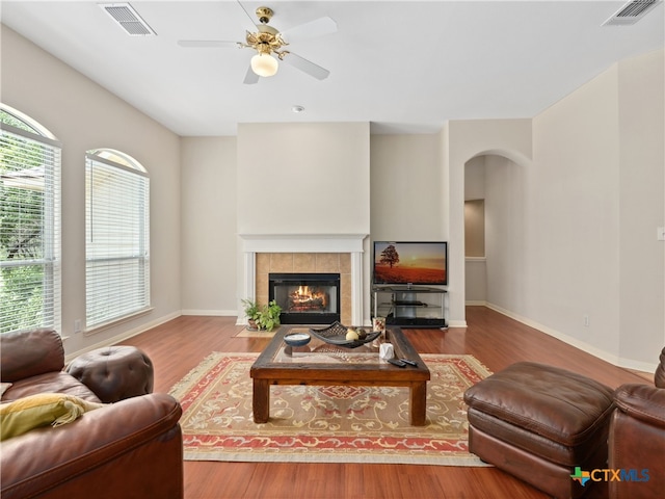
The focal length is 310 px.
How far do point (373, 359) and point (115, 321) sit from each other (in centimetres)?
333

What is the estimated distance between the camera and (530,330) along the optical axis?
14.4 feet

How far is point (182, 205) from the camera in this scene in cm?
530

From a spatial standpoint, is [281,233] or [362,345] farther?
[281,233]

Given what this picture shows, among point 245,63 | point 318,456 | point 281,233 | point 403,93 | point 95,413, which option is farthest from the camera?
point 281,233

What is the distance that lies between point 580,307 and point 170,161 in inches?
238

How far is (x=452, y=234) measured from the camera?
15.2ft

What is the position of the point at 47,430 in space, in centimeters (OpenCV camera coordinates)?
(-86, 55, 94)

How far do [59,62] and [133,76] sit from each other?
608mm

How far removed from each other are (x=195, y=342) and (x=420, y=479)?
308 cm

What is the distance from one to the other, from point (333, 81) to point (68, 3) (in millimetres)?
2281

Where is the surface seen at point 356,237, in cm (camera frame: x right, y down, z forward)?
(36, -17, 457)

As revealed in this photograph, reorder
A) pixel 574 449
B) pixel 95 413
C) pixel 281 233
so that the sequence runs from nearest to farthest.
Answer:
pixel 95 413 < pixel 574 449 < pixel 281 233

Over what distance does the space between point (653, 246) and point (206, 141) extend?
5.95m

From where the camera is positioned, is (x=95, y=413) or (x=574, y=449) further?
(x=574, y=449)

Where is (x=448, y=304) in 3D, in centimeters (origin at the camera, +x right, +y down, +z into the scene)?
(171, 81, 462)

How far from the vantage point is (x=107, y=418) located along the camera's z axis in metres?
1.01

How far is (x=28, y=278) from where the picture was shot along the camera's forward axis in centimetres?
280

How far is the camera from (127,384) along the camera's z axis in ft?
6.26

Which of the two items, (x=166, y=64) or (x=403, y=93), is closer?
(x=166, y=64)

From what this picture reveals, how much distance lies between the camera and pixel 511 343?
3.79 meters

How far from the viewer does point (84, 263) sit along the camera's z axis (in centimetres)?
334

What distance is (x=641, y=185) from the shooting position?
303 cm
